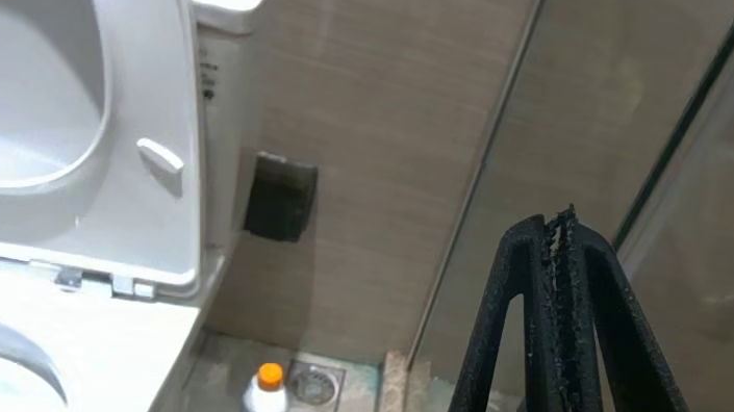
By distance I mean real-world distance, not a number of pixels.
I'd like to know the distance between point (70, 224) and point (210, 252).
14.0 centimetres
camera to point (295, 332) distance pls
124.3 centimetres
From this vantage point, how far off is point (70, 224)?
72.8 centimetres
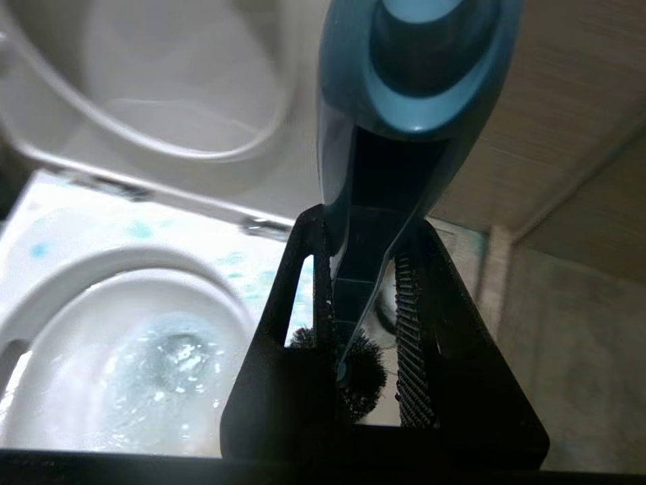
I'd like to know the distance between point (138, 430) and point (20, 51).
44.0 centimetres
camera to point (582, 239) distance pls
81.3 centimetres
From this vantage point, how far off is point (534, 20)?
52.4 centimetres
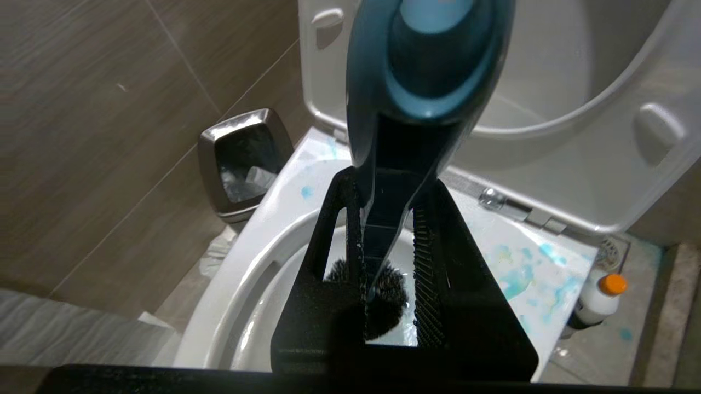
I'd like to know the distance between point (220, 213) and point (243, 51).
35.0 centimetres
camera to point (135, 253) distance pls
72.0 centimetres
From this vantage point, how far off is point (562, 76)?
30.7 centimetres
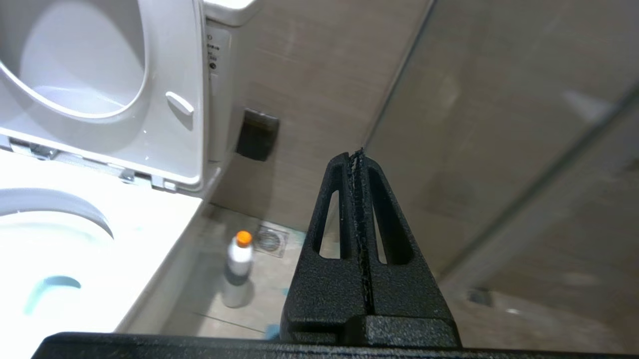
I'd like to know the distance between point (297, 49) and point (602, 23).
58.7 centimetres
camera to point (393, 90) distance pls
69.7 centimetres
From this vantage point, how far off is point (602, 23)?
58.4 centimetres
